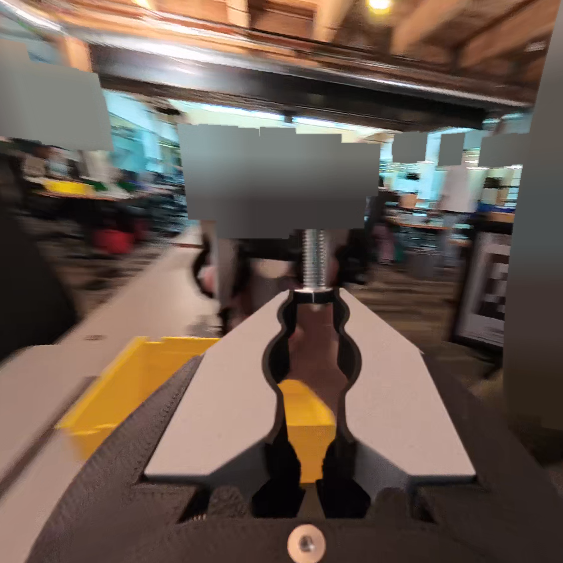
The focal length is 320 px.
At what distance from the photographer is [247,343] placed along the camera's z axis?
100 mm

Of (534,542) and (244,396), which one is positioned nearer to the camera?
(534,542)

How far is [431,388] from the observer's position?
0.251 ft

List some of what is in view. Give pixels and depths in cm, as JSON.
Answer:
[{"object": "small hex nut", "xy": [312, 295], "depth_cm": 13.3}, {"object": "yellow bin", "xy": [132, 390], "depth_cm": 48.5}]

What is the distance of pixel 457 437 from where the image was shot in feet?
0.21

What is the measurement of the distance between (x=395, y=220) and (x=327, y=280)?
4.80m

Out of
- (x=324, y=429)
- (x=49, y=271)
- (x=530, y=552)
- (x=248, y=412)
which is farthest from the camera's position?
(x=49, y=271)

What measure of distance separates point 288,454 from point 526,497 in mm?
347

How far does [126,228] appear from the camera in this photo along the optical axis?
4.84 meters

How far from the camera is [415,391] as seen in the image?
76mm

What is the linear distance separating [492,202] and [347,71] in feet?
9.86

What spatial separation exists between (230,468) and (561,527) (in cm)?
6.1

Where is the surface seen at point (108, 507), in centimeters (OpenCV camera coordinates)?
(-3.1, 4.2, 5.8)

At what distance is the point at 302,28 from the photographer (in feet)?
17.76

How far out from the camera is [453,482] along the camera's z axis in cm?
5.5

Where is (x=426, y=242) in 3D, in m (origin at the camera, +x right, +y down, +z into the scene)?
(2.225, -0.551, 4.740)

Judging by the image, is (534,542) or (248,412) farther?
(248,412)

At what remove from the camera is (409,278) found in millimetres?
4297
